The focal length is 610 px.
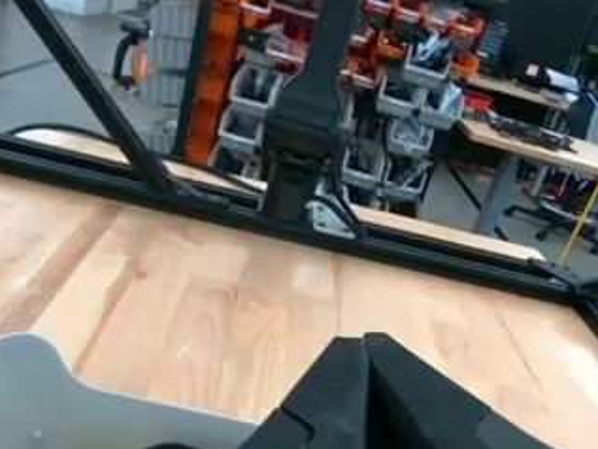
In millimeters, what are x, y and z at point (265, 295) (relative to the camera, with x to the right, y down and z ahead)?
(-31, 65, 558)

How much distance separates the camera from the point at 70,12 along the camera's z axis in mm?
4728

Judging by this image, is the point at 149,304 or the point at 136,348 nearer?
the point at 136,348

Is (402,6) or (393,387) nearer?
(393,387)

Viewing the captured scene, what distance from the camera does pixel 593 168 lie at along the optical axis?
7.039ft

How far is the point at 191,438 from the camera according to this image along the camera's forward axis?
0.312 m

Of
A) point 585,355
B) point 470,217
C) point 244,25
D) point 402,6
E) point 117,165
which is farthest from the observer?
point 470,217

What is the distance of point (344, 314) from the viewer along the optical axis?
562 mm

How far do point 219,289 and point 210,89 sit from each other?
1.934m

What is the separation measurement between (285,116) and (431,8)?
157.4cm

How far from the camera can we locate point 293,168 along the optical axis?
2.193 feet

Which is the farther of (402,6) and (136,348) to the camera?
(402,6)

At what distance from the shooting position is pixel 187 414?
0.309m

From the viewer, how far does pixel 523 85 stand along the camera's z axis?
138.61 inches

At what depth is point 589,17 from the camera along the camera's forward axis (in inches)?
143.47

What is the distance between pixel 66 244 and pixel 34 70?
132.05 inches

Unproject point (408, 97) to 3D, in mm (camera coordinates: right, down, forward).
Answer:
(372, -431, 2100)

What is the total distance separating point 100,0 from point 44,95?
1.944 metres

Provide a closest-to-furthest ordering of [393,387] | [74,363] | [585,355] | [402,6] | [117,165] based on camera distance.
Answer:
1. [393,387]
2. [74,363]
3. [585,355]
4. [117,165]
5. [402,6]

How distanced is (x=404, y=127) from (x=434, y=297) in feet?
5.126

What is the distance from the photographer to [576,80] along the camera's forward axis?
3.613 m

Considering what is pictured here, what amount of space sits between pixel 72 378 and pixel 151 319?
0.170 meters

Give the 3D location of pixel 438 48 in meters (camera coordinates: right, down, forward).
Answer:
(0.458, -0.577, 2.031)
